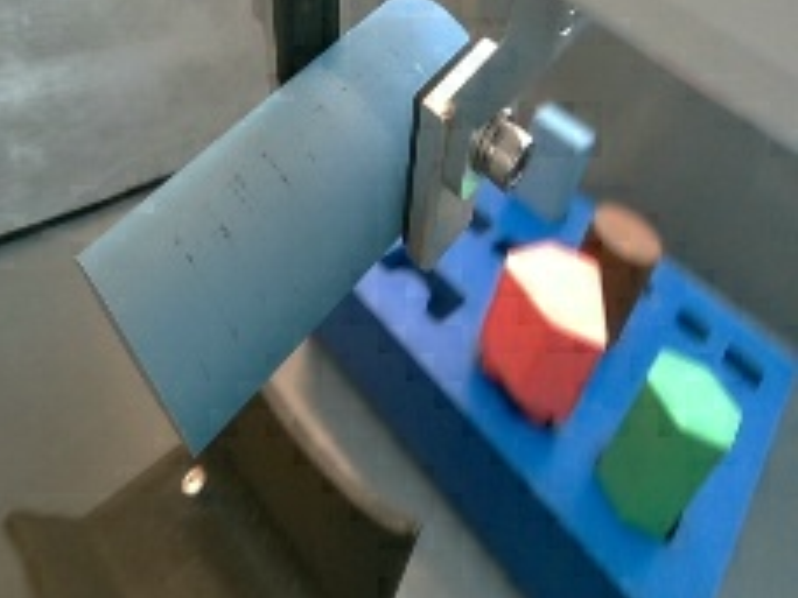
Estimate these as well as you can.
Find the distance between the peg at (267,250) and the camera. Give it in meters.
0.117 meters
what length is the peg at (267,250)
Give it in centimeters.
10.3 centimeters
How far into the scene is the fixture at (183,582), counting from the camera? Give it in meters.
0.240 meters
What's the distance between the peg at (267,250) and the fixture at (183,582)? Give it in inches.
6.8 inches
